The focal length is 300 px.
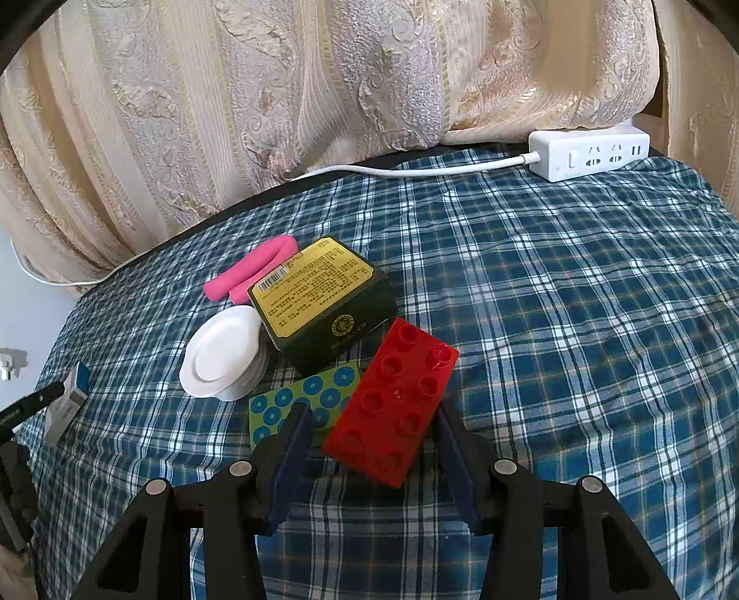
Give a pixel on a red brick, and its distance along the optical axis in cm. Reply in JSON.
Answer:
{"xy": [391, 403], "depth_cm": 10.6}

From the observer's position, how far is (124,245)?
1.444ft

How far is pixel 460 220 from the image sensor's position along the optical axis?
21.7 centimetres

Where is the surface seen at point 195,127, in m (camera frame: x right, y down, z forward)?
(-0.224, -0.230, 0.301)

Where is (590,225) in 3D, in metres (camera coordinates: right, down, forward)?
(0.162, -0.060, 0.177)

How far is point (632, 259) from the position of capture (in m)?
0.145

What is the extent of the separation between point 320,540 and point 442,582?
5.3 centimetres

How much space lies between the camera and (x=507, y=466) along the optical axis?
0.226 ft

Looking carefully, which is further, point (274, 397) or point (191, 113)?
point (191, 113)

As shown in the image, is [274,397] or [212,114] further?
[212,114]

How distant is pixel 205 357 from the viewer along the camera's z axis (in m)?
0.165

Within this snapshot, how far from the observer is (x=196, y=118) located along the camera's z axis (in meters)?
0.292

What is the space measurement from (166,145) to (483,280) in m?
0.424

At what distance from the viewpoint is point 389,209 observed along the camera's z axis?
25.6 centimetres

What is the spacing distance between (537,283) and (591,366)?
0.060m

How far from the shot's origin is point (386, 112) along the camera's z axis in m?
0.267

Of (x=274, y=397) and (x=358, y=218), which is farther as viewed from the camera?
(x=358, y=218)
